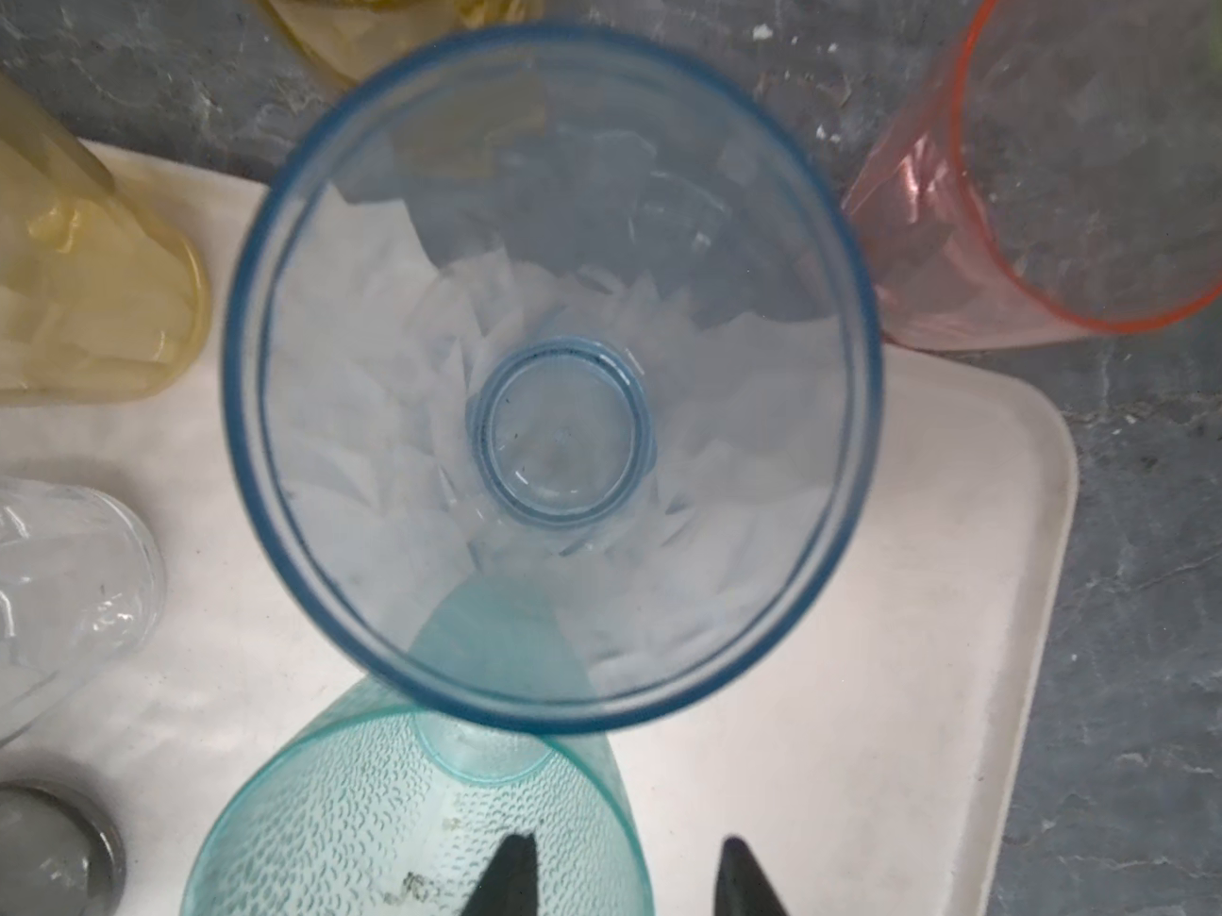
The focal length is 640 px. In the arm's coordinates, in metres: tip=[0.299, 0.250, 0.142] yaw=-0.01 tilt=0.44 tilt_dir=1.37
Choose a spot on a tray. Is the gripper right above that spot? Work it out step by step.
Tray: at (850, 755)
Spot straight below the gripper: (610, 810)
Gap right in the image ≈ 0.098 m
Gap up in the image ≈ -0.042 m (as if seen from straight overhead; perspective puts the point's pixel above the landing spot)
Image right, in the arm's axes = (cos(yaw), sin(yaw)) = (cos(-0.01), sin(-0.01)) = (1.000, -0.010)
Image up, in the arm's axes = (-sin(yaw), cos(yaw)) = (0.010, 1.000)
Move = gap right * image right + gap up * image up = 0.098 * (1.000, -0.010) + (-0.042) * (0.010, 1.000) = (0.098, -0.043) m
New position = tip + move = (0.299, 0.250) + (0.098, -0.043) = (0.397, 0.207) m
Distance to move = sqrt(0.098^2 + (-0.043)^2) = 0.107 m
Lined up (within 0.02 m)? 0.107 >= 0.02, so no
